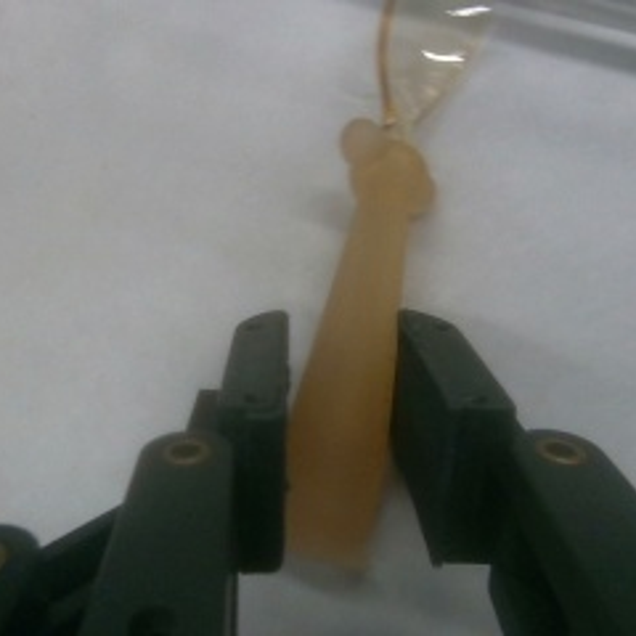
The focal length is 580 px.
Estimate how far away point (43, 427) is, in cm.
11.6
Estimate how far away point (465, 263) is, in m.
0.122
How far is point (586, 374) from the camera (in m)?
0.113
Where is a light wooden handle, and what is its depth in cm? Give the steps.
Pixel: (343, 401)
Opposite edges: (316, 336), (394, 350)
Span in pixels = sqrt((394 - 316)^2 + (350 - 336)^2) = 79 px
Real span ≈ 1.2 cm
Distance = focal length * real span / span in pixels = 580 * 1.2 / 79 = 8.8 cm
